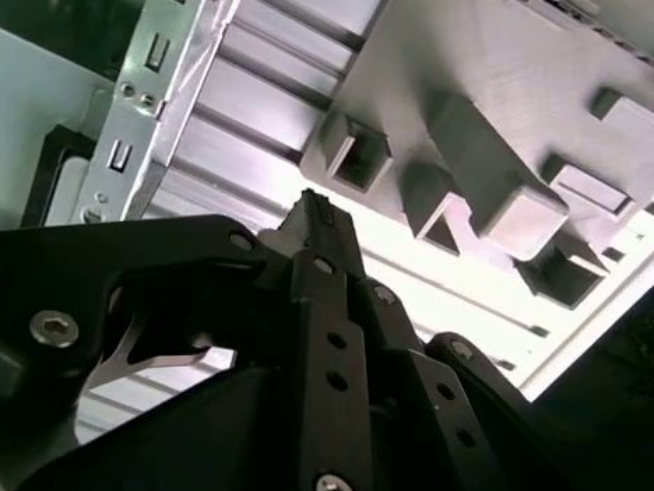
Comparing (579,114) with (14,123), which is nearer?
(14,123)

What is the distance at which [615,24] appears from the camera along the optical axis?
32.7cm

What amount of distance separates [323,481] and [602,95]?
0.344 m

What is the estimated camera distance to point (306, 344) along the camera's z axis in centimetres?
9.0

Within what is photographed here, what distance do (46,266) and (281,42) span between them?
27.4cm

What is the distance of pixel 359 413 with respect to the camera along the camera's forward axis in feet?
0.268

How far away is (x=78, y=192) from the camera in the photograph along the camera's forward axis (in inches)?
7.46

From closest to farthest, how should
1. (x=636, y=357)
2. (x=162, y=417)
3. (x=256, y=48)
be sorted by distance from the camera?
(x=162, y=417)
(x=256, y=48)
(x=636, y=357)

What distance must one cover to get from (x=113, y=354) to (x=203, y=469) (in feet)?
0.119

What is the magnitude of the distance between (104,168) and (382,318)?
11.6 cm

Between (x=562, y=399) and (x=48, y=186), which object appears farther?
(x=562, y=399)

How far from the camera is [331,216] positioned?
0.157m

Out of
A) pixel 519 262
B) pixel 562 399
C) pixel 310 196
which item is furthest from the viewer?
pixel 562 399

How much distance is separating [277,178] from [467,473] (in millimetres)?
306

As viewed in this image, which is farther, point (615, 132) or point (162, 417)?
point (615, 132)

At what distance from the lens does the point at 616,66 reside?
0.337 meters

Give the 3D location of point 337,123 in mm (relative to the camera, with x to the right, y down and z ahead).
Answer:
(6, -74, 342)

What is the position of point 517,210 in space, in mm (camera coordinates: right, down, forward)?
(75, -14, 226)

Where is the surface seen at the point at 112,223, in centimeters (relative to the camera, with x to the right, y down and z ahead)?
(-4.0, -0.4, 10.1)

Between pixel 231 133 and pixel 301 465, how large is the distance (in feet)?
1.015

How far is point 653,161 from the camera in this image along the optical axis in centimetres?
36.8

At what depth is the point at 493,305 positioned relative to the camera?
16.94 inches

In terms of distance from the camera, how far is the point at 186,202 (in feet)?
1.236
